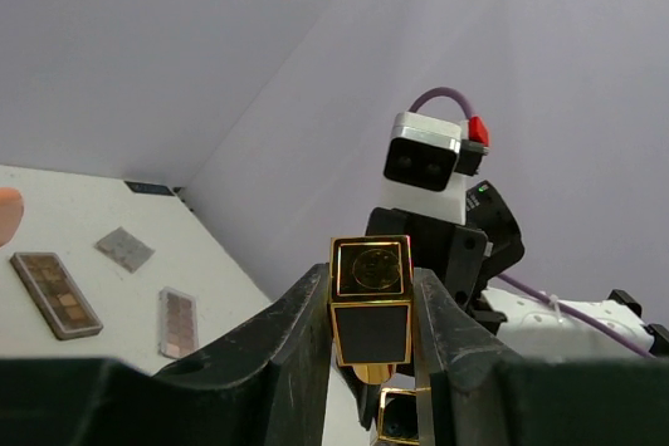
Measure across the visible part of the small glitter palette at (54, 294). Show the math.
Real size ≈ 5.2 cm
Edge pixels: (37, 306), (73, 282)
Size in the image = √((73 − 37)² + (306 − 282)²) = 43 px
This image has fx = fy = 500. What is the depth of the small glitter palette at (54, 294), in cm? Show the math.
Depth = focal length × real size ÷ size in the image = 500 × 5.2 ÷ 43 = 60.5 cm
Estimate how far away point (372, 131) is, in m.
0.958
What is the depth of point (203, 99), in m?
0.917
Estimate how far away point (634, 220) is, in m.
0.821
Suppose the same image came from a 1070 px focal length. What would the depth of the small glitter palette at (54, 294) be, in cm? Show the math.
Depth = focal length × real size ÷ size in the image = 1070 × 5.2 ÷ 43 = 129.4 cm
